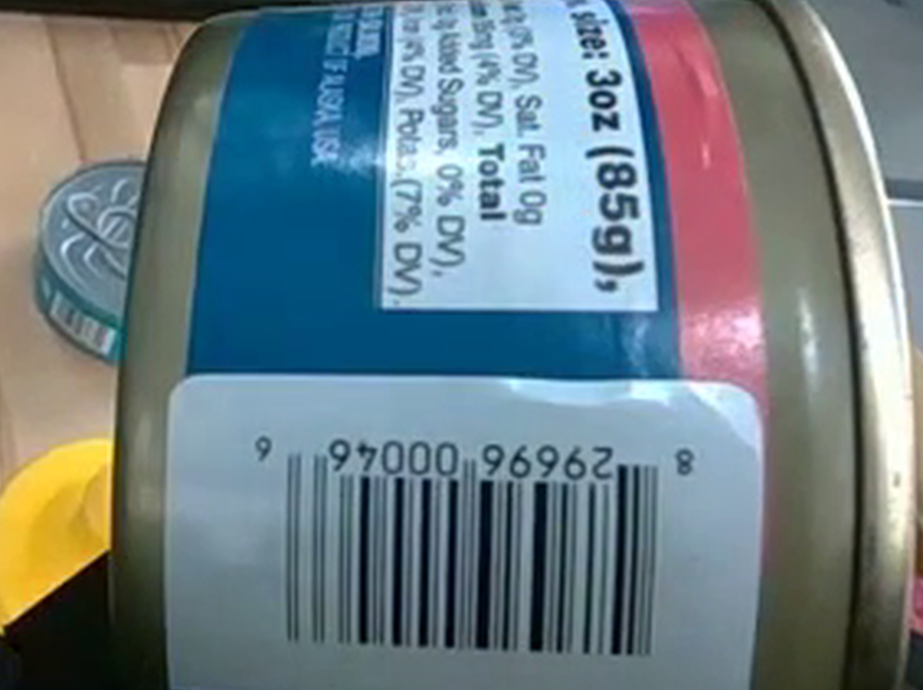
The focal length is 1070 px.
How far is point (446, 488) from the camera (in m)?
0.058
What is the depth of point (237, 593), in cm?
6.0
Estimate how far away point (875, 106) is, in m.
2.649
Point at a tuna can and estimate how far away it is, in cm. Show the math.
Pixel: (515, 492)
Edge pixels: (116, 479), (911, 479)
Size in the image = 911 - 116 = 795 px
Actual size ≈ 4.4 cm
Distance from the camera = focal length · actual size / size in the image = 1070 · 4.4 / 795 = 5.9 cm
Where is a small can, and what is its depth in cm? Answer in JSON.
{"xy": [93, 201], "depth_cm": 43.0}
